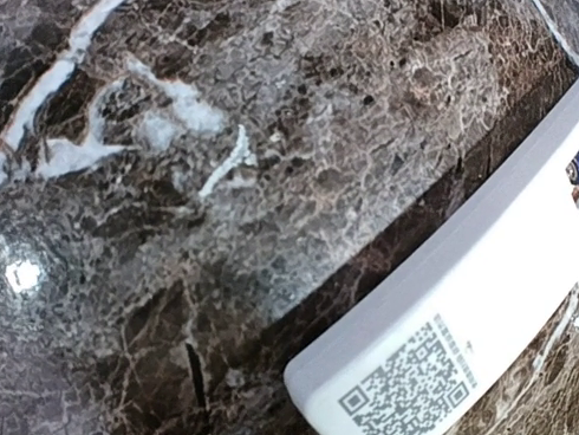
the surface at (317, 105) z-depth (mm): 94
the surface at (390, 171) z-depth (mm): 100
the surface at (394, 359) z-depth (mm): 78
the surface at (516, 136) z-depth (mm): 111
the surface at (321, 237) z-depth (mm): 95
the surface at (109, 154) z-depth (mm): 82
